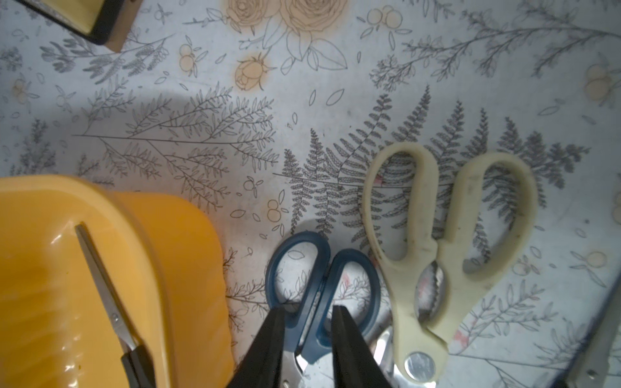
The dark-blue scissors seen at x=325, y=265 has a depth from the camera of 0.127 m.
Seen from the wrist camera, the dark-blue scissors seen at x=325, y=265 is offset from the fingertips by 0.010 m right.
